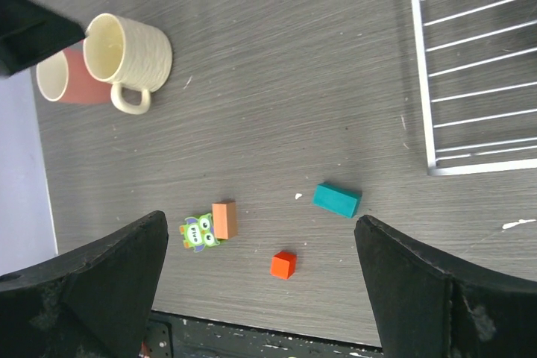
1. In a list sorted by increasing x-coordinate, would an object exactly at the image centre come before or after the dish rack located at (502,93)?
before
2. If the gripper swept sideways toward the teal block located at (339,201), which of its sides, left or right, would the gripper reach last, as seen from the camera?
right
